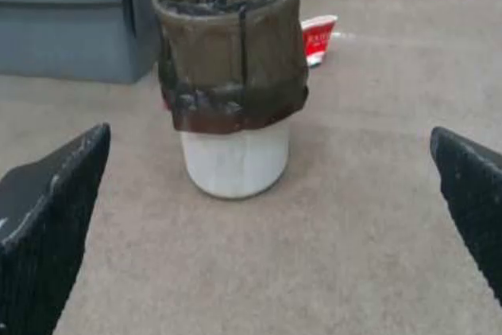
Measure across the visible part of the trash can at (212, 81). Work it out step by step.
True size ≈ 23.3 cm
Opposite edges: (161, 86), (307, 73)
Size in the image = sqrt((307 - 161)^2 + (86 - 73)^2) = 147 px
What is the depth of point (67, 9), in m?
0.99
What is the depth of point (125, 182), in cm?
71.9
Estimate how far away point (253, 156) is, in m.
0.63
